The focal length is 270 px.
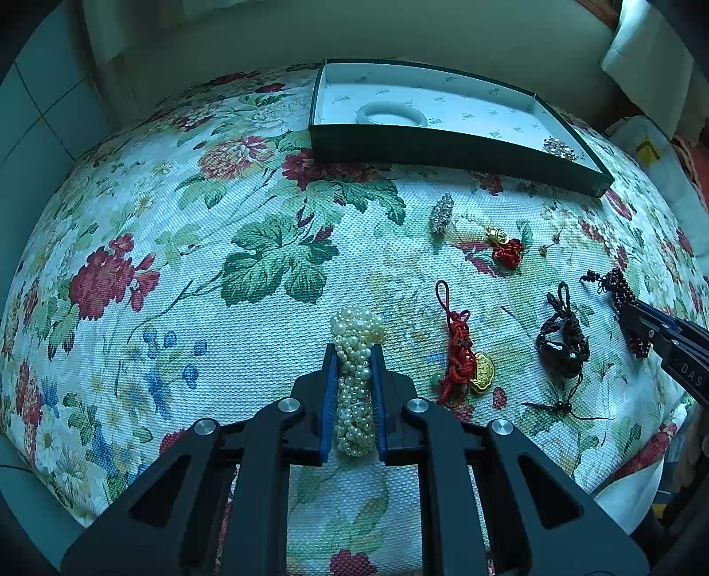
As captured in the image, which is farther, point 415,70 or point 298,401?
point 415,70

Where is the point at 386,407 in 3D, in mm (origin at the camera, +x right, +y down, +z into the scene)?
(10, 39, 81)

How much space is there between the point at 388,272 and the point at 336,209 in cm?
5.7

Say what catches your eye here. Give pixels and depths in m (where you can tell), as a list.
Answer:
- white bangle [393,110]
- sparkly brooch [559,148]: 0.227 m
- red knot charm [508,250]: 0.153 m
- black cord pendant [563,341]
- dark green tray [443,148]: 0.186 m
- silver brooch [442,212]: 0.165 m

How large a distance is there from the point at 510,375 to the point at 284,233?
0.16 meters

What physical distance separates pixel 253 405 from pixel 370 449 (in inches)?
2.31

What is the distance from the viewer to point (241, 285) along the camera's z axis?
14.7 cm

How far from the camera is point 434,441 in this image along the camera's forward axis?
63 millimetres

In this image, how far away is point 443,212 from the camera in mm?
165

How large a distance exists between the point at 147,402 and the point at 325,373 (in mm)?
110

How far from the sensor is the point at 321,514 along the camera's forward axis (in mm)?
93

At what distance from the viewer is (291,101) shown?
26.2 centimetres

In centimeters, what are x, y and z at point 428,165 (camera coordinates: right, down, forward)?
(6.1, -9.9, 20.3)

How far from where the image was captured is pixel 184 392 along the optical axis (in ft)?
0.38

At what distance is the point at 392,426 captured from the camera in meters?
0.07

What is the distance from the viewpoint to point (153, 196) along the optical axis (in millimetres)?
185

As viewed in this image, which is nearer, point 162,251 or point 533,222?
point 162,251
